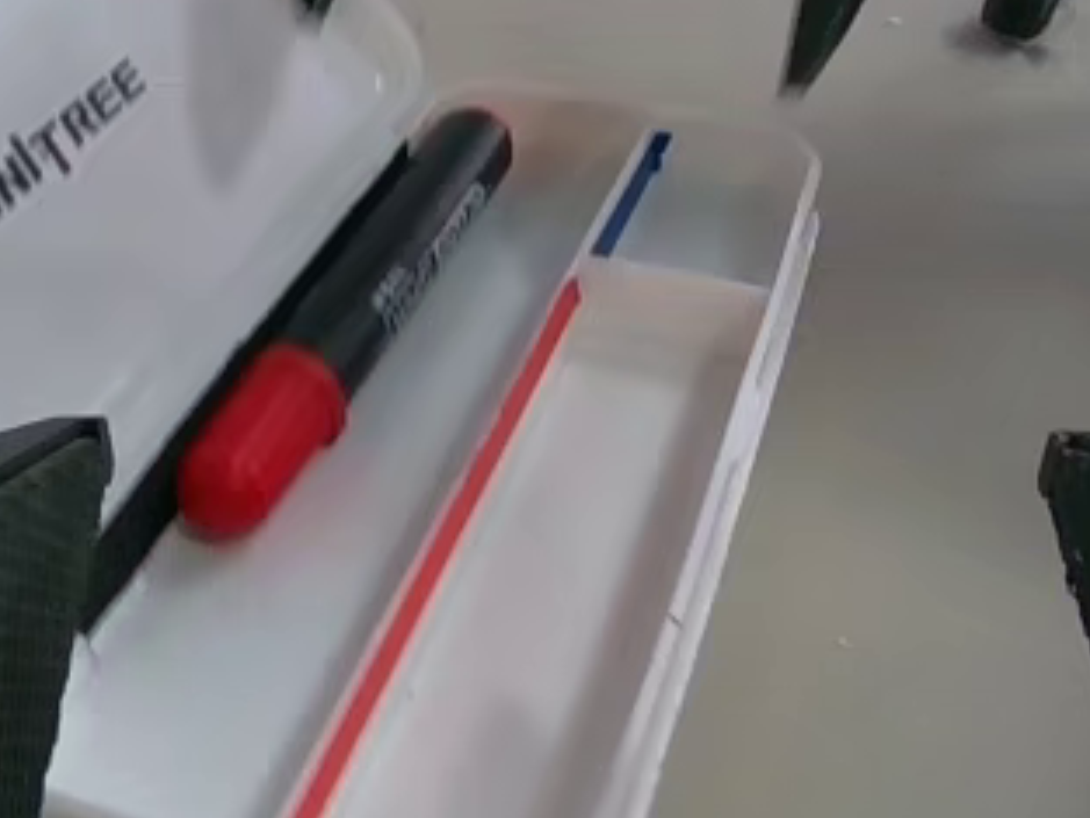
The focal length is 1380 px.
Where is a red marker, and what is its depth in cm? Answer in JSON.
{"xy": [287, 412], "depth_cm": 23.6}
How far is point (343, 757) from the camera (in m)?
0.201
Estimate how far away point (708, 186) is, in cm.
31.0
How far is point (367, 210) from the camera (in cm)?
28.3
